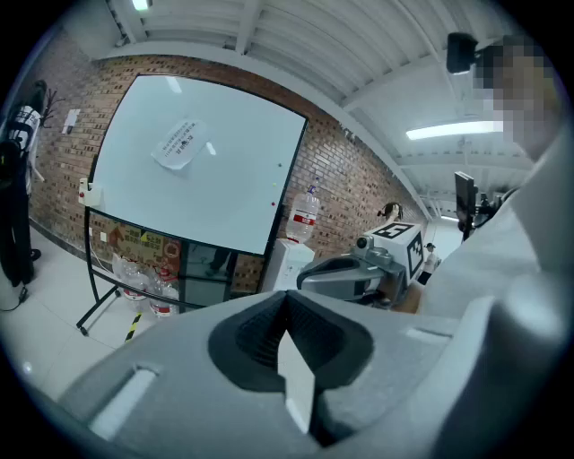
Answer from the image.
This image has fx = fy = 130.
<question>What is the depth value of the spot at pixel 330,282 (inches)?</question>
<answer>Roughly 5.7 inches from the viewpoint.</answer>
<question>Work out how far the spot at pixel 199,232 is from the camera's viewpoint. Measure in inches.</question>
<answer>It's about 23.7 inches away.</answer>
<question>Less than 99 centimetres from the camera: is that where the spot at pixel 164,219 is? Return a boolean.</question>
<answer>True</answer>
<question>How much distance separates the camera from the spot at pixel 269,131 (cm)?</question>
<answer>Around 62.9 centimetres.</answer>
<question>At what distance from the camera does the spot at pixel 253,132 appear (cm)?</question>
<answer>Approximately 60.3 centimetres.</answer>
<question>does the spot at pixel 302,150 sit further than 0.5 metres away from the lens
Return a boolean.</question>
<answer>True</answer>
